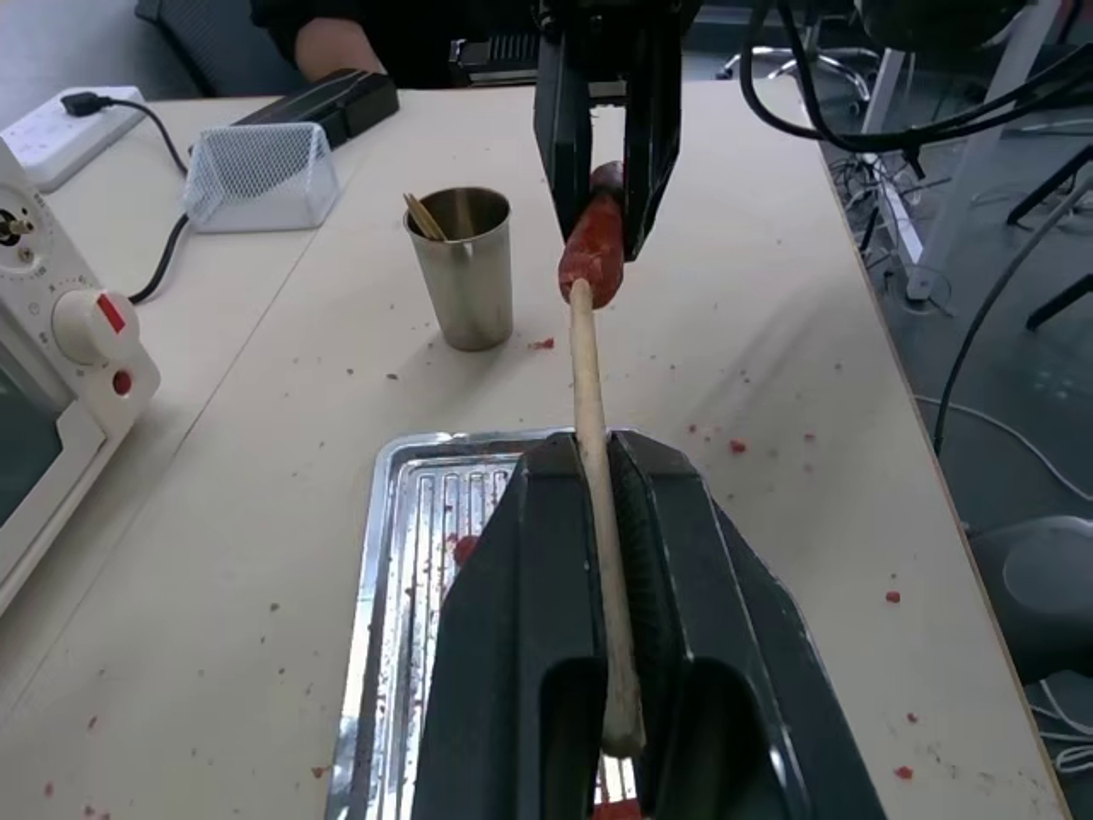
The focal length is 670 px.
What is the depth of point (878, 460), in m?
0.32
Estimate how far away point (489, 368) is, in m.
0.40
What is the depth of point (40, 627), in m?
0.30
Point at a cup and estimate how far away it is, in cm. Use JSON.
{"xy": [463, 263], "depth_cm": 36.4}
